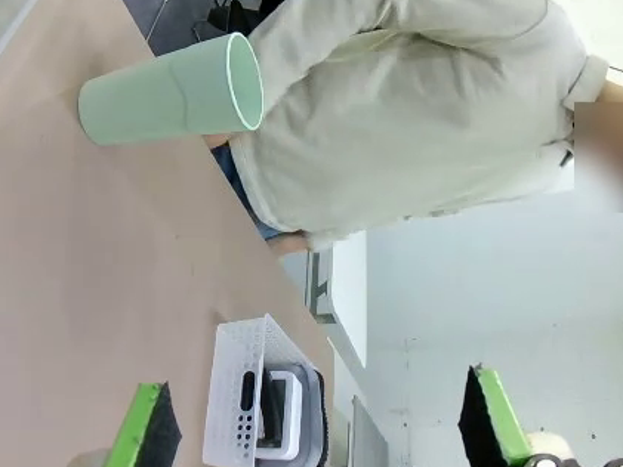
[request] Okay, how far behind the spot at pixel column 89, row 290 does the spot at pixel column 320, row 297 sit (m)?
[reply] 1.22 m
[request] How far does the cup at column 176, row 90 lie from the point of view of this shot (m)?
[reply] 0.43 m
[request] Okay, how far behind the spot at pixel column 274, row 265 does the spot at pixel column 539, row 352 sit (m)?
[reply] 2.59 m
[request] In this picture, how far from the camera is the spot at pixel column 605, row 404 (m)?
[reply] 3.24 m
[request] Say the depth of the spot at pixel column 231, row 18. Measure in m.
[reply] 2.28 m
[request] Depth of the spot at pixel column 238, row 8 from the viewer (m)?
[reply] 2.27 m
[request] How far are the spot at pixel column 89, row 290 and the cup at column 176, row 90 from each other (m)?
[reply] 0.20 m
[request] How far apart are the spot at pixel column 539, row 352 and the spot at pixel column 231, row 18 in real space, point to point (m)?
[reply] 3.00 m
